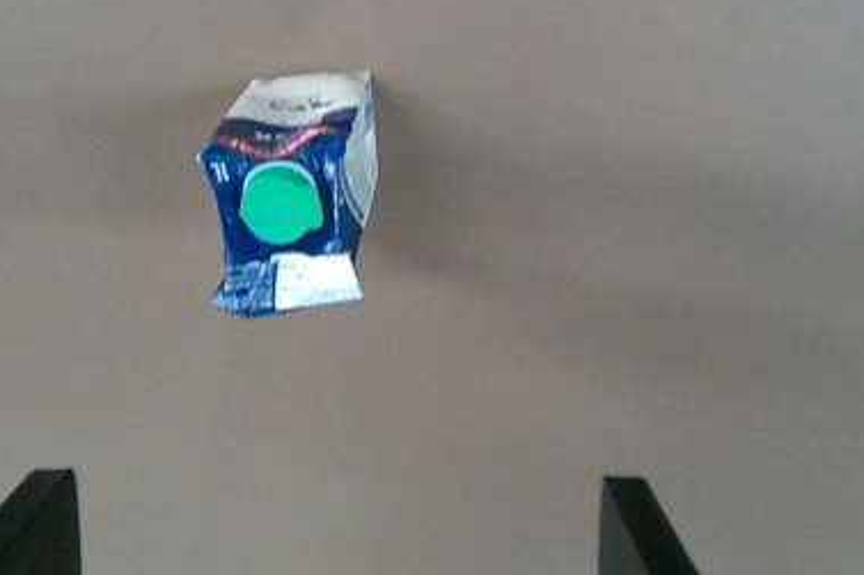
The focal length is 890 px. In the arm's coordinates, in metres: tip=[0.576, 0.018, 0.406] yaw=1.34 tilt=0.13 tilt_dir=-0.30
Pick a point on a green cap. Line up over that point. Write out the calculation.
Green cap: pixel (280, 207)
Going straight down, the gripper lands at: (388, 115)
Gap right in the picture ≈ -0.042 m
Gap up in the picture ≈ -0.006 m
Picture right, in the arm's axes = (cos(yaw), sin(yaw)) = (cos(1.34), sin(1.34)) = (0.229, 0.973)
Picture up, in the arm's axes = (-sin(yaw), cos(yaw)) = (-0.973, 0.229)
Move = gap right × picture right + gap up × picture up = -0.042 × (0.229, 0.973) + (-0.006) × (-0.973, 0.229) = (-0.004, -0.042) m
New position = tip + move = (0.576, 0.018) + (-0.004, -0.042) = (0.572, -0.024) m
Distance to move = √((-0.004)² + (-0.042)²) = 0.042 m
Already lined up (within 0.02 m)? 0.042 ≥ 0.02, so no
